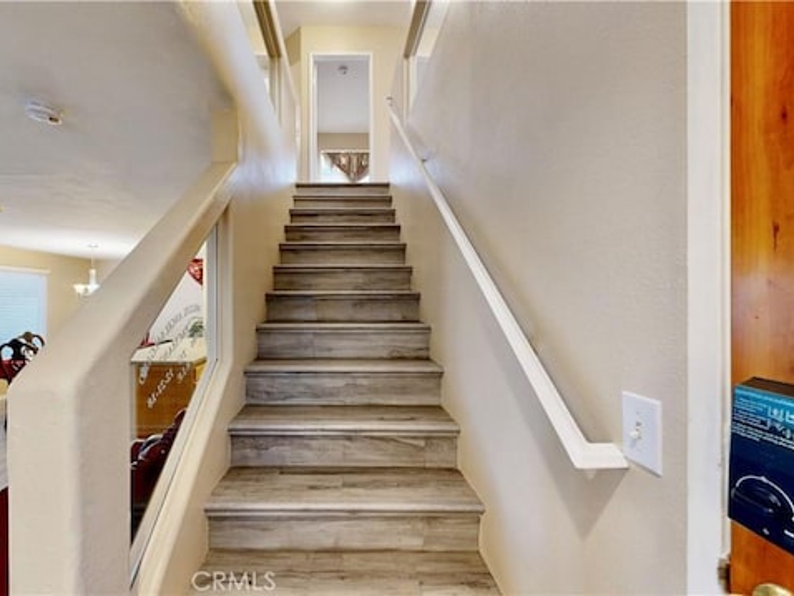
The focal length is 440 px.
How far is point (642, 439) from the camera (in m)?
0.73
